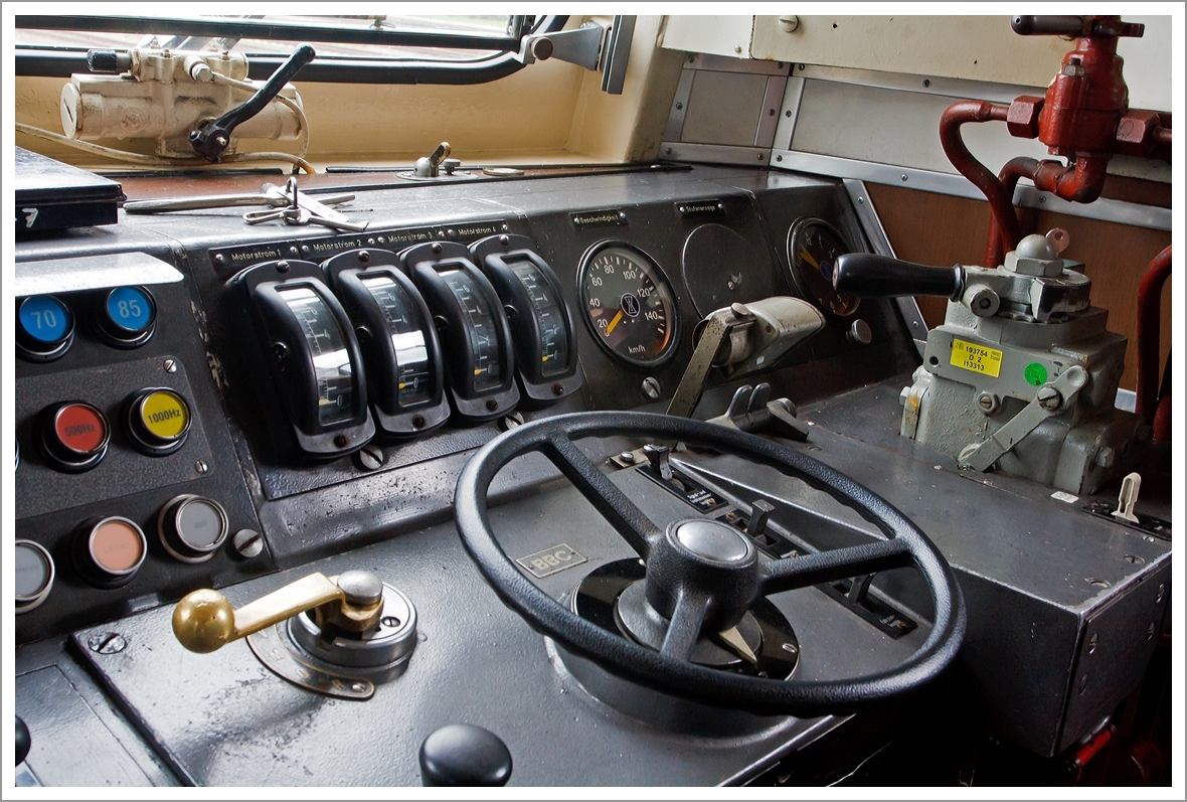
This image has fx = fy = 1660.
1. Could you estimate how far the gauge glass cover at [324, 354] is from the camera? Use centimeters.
About 148.4 centimeters.
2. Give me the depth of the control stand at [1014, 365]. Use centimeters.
About 167.4 centimeters.
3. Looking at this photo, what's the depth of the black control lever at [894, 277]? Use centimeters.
About 159.9 centimeters.
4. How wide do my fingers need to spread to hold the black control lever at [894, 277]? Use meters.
About 0.037 meters.
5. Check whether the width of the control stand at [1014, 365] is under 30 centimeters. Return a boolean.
True
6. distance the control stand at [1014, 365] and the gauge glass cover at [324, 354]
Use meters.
About 0.690 meters.
